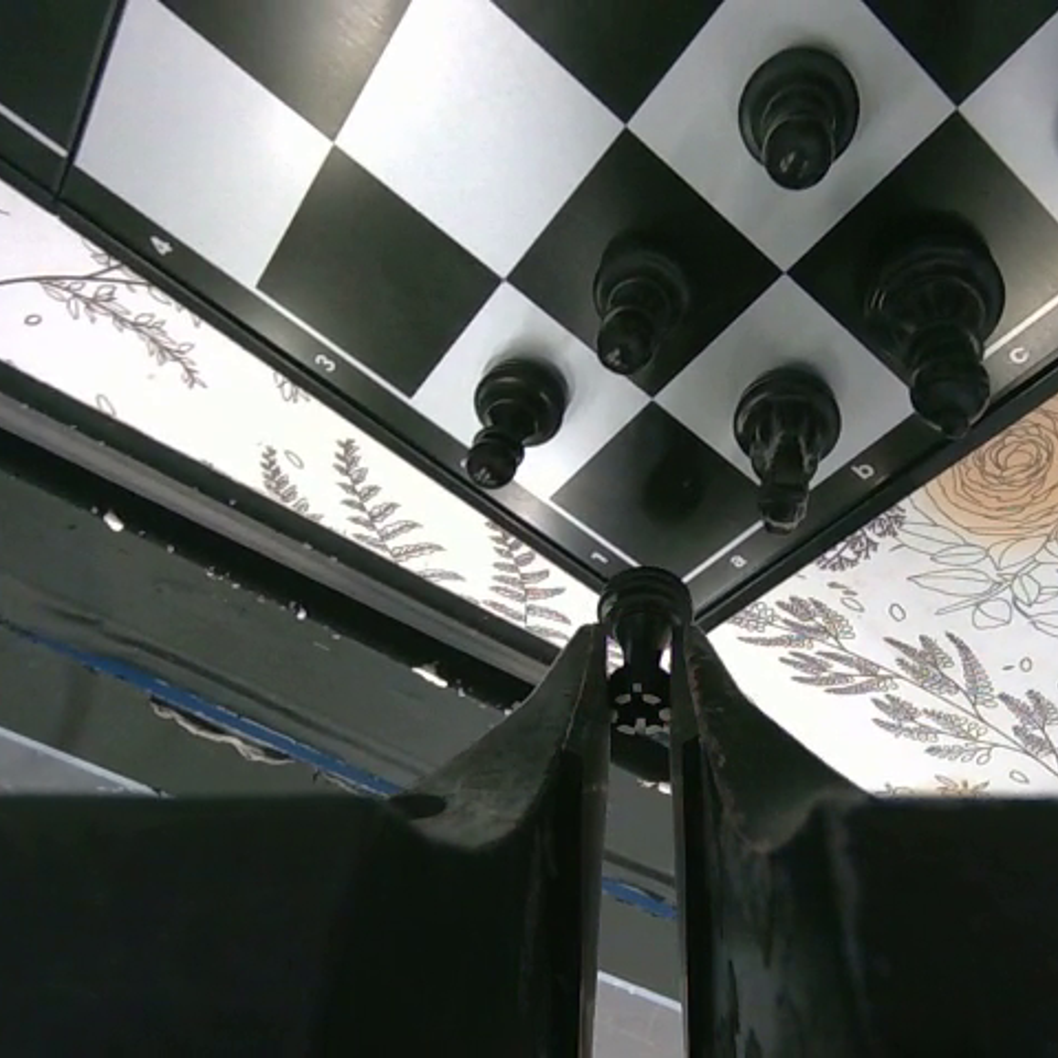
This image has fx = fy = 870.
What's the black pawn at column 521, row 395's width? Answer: 1.3 centimetres.
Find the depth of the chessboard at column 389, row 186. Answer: 13.1 centimetres.
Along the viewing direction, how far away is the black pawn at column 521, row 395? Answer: 14.5 centimetres.
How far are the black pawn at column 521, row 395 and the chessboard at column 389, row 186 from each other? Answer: 3.8 centimetres.
